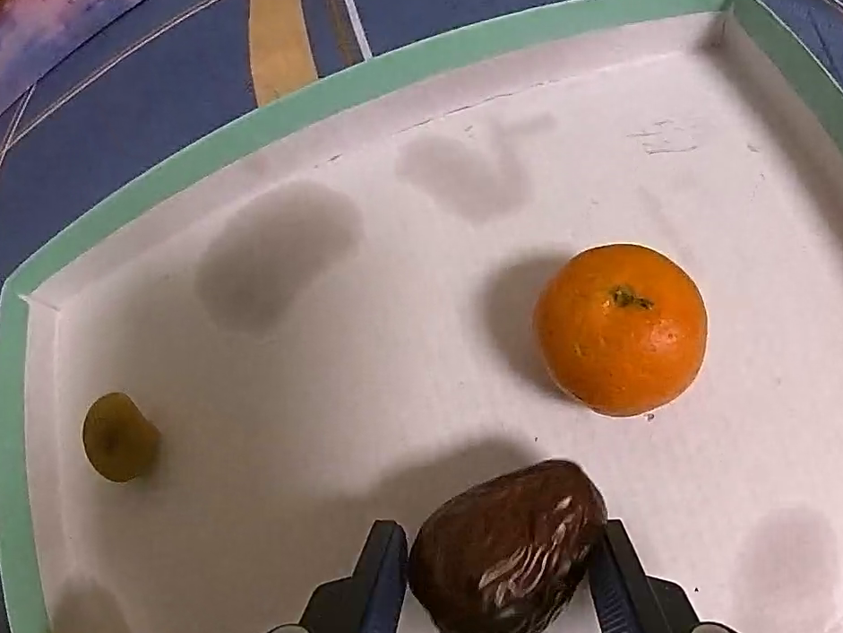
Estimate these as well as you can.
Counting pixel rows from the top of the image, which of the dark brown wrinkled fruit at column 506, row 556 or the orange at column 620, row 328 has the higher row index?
the dark brown wrinkled fruit
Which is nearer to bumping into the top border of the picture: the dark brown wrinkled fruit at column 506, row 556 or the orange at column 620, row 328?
the orange
